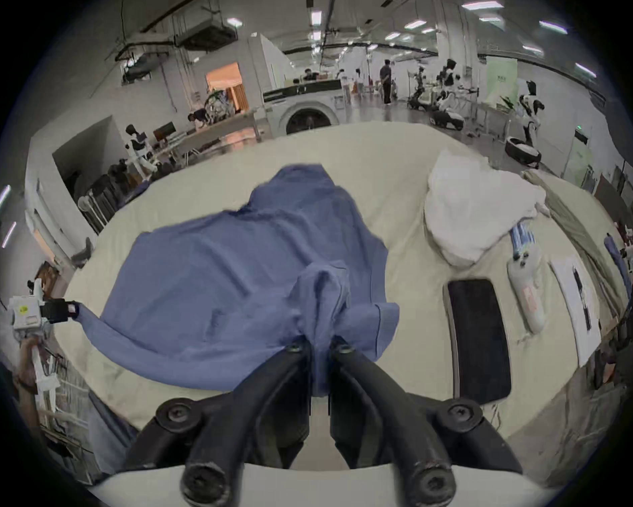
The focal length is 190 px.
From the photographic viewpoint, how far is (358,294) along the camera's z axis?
230 mm

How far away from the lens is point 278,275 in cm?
27.6

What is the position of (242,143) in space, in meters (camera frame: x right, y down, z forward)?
(-1.800, -2.659, 3.913)

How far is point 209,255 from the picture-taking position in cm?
33.1

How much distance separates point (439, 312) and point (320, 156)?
52.5cm

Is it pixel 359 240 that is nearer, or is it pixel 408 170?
pixel 359 240

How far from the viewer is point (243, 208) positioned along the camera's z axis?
38.7 cm

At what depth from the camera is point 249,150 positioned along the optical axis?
78.1 cm

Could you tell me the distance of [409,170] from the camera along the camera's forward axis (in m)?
0.411

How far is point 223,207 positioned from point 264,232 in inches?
7.37

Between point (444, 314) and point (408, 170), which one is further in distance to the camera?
point (408, 170)

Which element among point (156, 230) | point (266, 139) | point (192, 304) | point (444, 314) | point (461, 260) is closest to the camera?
point (444, 314)

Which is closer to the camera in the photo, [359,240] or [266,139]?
[359,240]

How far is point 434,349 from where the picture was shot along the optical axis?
171mm

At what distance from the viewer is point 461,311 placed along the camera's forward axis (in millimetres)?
181

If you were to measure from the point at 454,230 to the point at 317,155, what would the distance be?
1.522 ft

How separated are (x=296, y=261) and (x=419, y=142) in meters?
0.635

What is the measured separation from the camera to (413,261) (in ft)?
0.810

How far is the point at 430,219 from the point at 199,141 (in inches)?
61.60

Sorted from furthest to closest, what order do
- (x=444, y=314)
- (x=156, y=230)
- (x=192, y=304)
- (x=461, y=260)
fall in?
(x=156, y=230), (x=192, y=304), (x=461, y=260), (x=444, y=314)

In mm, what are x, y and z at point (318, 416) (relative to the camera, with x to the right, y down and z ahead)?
(2, 180, 160)

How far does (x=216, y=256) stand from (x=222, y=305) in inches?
4.27

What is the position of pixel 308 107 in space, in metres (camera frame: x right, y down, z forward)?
(-0.062, -1.068, 1.132)
